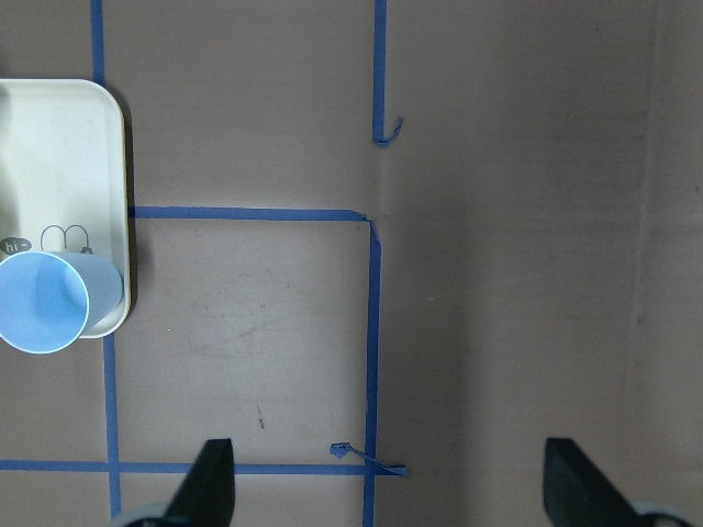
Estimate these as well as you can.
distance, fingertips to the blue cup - 15 inches
